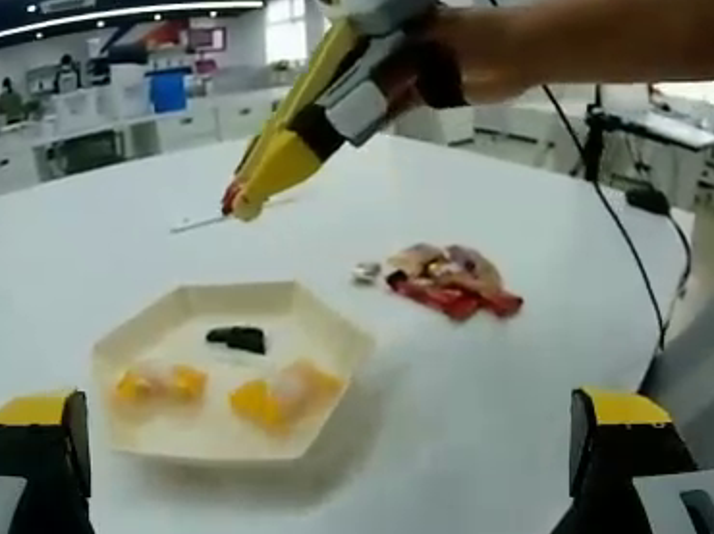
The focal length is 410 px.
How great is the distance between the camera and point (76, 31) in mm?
4651

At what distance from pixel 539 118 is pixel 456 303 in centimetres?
438.4

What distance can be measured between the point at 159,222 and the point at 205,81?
14.359ft

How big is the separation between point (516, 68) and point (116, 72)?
259.6cm

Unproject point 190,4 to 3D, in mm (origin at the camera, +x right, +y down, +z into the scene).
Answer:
(-2601, -4136, 5117)

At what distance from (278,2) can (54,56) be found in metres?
3.892

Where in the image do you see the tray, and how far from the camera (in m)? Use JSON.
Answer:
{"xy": [342, 326], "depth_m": 0.332}

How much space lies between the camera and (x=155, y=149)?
2.336m

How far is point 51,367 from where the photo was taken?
0.948 ft

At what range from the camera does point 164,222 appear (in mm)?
598

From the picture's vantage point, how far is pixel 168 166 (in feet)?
3.041

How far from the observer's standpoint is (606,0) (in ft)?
0.606

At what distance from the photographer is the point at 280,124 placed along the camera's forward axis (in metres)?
0.238

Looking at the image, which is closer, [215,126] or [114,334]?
[114,334]

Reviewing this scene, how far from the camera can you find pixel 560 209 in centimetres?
64.7

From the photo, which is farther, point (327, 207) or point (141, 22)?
point (141, 22)

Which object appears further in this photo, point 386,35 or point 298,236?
point 298,236

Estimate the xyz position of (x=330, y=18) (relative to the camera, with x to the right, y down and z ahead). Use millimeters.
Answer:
(-15, -168, 241)
